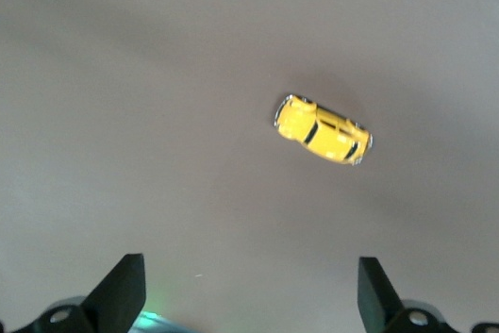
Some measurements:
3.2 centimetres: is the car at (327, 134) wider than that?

yep

